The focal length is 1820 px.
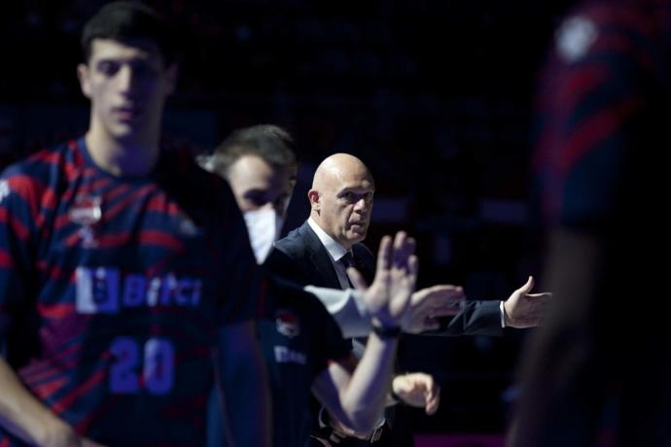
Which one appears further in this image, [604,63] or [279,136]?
[279,136]

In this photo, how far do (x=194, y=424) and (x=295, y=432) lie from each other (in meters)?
2.08

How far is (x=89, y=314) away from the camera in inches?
170

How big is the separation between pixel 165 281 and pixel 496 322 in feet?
10.7

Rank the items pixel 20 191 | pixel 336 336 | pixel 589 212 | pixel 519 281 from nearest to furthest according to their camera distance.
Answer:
pixel 589 212, pixel 20 191, pixel 336 336, pixel 519 281

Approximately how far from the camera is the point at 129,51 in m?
4.35

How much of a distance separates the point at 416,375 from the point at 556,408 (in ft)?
8.77

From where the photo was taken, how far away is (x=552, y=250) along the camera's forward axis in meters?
3.18

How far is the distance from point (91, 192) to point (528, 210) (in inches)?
605

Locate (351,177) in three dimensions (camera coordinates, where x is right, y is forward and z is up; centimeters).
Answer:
(7, 836, 21)

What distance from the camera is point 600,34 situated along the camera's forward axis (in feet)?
10.4

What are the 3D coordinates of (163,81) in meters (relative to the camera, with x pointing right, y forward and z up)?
(-0.42, 4.48, 0.35)

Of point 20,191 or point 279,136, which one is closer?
point 20,191

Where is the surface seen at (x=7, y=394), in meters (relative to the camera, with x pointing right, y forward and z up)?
(-0.76, 4.19, -0.39)

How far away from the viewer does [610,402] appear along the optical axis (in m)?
3.35

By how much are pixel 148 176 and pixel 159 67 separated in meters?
0.27

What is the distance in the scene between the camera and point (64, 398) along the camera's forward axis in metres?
4.27

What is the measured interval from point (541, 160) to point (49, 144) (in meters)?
14.4

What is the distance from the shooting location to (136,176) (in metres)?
4.46

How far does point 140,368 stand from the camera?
4.35 m

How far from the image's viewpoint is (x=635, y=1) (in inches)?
128

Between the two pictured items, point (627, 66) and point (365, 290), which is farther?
point (365, 290)

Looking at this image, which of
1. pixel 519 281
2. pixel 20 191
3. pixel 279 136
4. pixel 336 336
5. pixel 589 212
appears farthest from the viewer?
pixel 519 281
